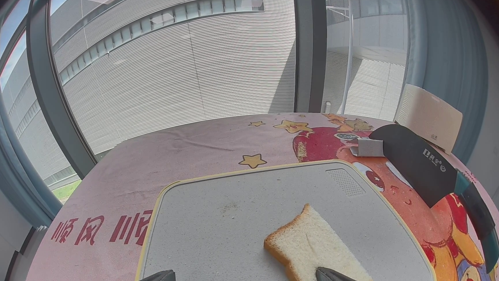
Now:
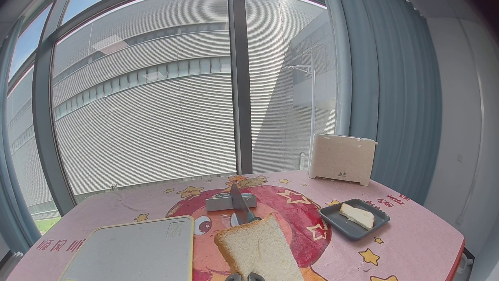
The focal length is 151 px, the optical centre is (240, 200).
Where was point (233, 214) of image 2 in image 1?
[387, 164]
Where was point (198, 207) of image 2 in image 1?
[334, 149]
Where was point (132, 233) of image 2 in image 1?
[266, 189]
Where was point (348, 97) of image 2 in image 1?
[422, 56]
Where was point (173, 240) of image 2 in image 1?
[362, 201]
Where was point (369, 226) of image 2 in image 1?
out of view
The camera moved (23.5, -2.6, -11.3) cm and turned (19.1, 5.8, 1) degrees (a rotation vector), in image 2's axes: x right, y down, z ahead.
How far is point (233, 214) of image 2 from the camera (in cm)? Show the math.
In image 1: (387, 164)
Lens distortion: too large to triangulate
Estimated depth: about 32.6 cm
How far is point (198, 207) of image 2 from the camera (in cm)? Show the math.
In image 1: (334, 149)
Lens distortion: too large to triangulate
Estimated depth: about 36.4 cm
